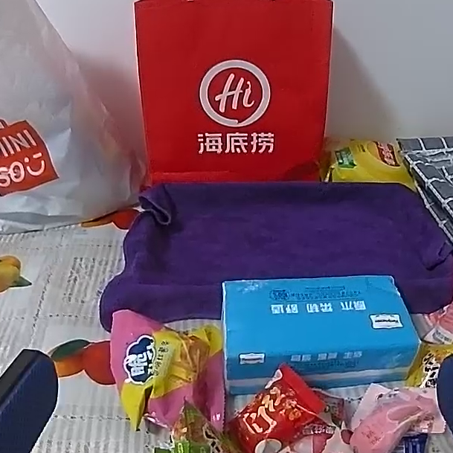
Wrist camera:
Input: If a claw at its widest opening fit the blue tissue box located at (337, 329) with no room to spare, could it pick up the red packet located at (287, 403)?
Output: yes
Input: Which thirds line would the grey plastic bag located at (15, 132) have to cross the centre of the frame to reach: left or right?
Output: right
